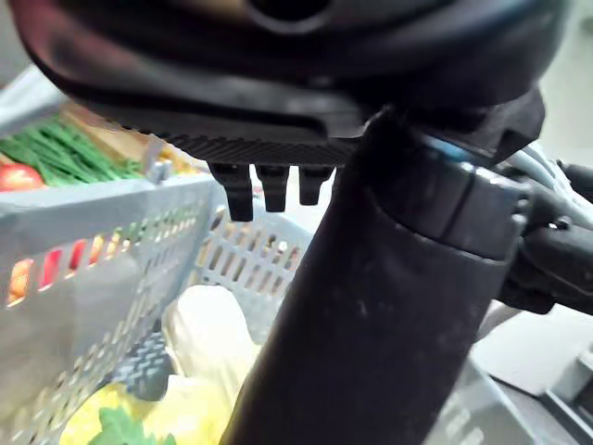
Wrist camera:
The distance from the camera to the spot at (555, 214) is 0.12 metres.
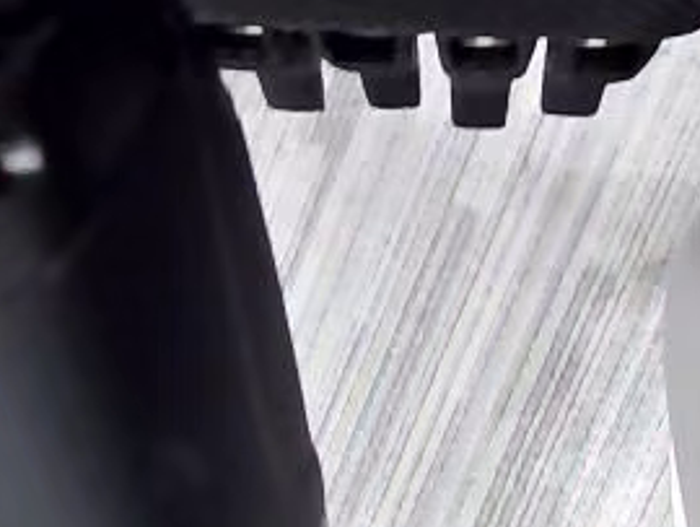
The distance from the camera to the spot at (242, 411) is 0.07 metres.
